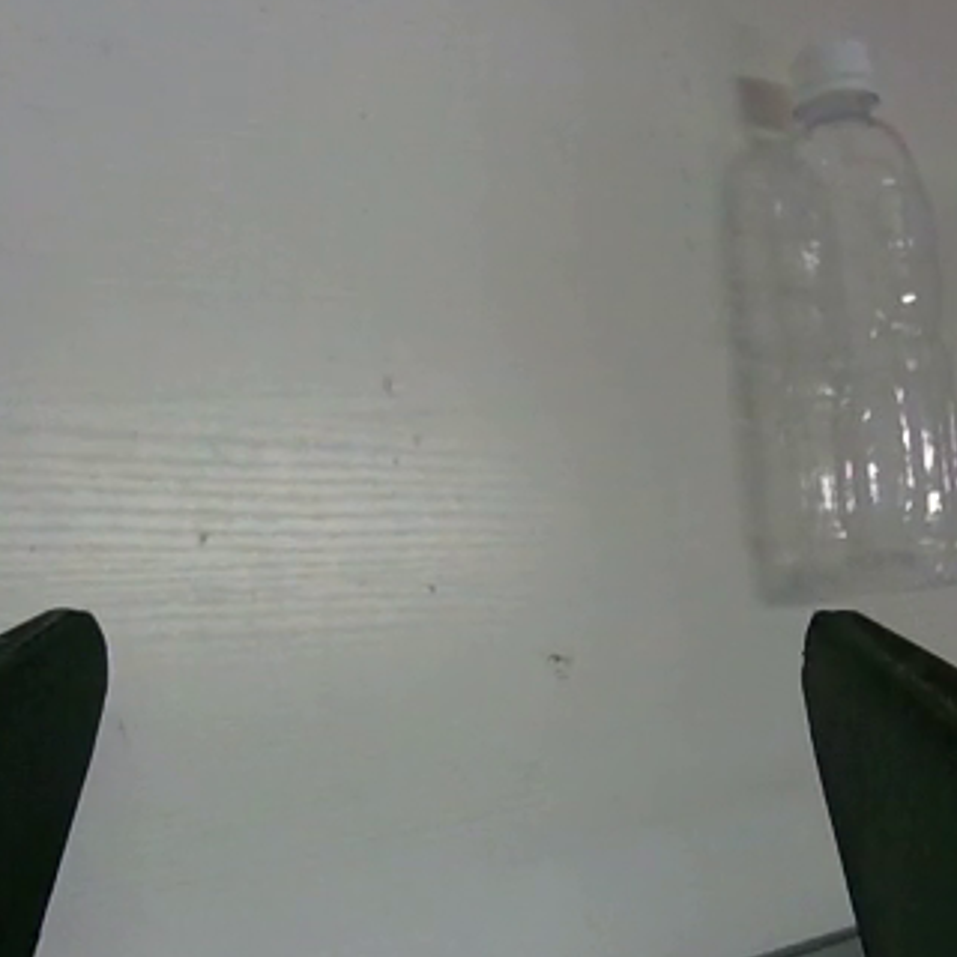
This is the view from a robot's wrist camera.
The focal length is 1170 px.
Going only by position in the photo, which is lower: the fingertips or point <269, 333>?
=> the fingertips
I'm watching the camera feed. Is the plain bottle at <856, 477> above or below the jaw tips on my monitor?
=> above
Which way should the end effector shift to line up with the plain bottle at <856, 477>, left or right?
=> right
